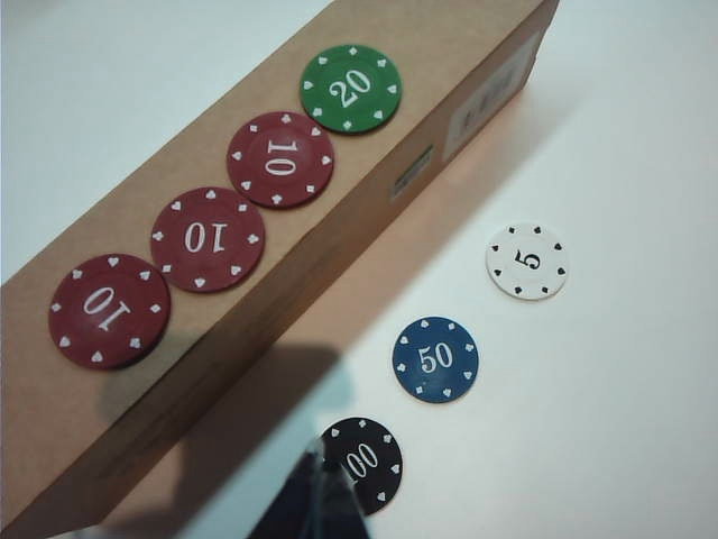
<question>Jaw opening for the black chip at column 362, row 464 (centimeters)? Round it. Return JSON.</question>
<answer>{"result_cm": 2}</answer>
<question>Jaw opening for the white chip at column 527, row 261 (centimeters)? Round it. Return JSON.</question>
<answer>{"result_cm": 4}</answer>
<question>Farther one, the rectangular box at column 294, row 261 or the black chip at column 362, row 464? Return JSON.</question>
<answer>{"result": "black chip"}</answer>
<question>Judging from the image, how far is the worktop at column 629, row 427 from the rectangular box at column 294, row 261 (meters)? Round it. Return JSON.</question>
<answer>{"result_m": 0.16}</answer>
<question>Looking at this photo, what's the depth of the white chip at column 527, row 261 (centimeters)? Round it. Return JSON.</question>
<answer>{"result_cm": 24}</answer>
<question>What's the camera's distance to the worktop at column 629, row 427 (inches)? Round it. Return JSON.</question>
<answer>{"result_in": 9}</answer>
